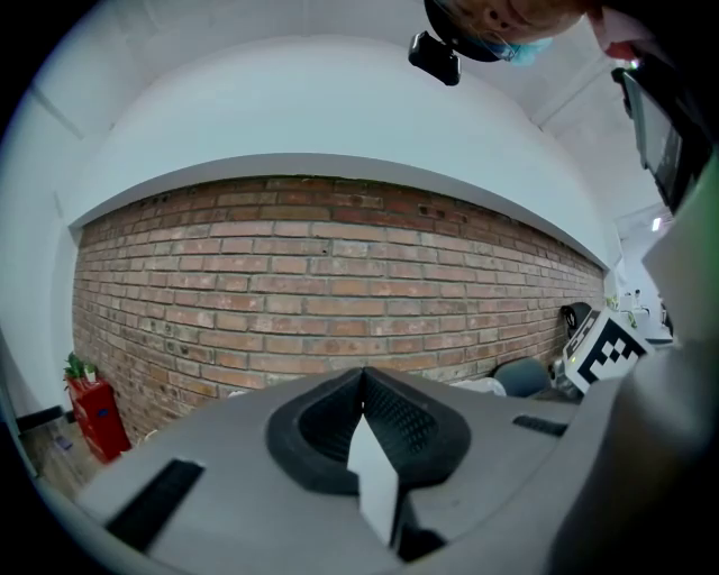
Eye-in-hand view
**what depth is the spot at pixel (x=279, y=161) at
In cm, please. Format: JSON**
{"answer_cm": 39.1}

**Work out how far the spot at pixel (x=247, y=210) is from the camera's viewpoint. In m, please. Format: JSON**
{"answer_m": 0.470}

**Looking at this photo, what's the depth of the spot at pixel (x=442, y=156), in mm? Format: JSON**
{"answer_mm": 443}

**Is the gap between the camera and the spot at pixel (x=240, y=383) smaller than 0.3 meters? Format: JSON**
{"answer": false}

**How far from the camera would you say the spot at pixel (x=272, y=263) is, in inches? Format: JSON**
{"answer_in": 18.4}

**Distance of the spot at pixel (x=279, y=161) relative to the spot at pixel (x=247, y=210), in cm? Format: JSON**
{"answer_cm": 19.3}

